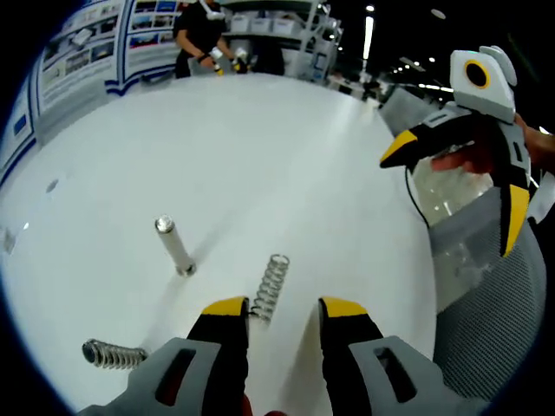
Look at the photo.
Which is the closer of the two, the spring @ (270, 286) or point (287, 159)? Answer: the spring @ (270, 286)
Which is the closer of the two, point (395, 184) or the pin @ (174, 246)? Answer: the pin @ (174, 246)
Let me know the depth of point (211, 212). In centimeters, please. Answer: 16.6 cm
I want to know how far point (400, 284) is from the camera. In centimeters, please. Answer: 14.7 cm
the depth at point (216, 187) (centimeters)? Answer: 19.0 cm
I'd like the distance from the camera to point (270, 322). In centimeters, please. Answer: 11.1 cm
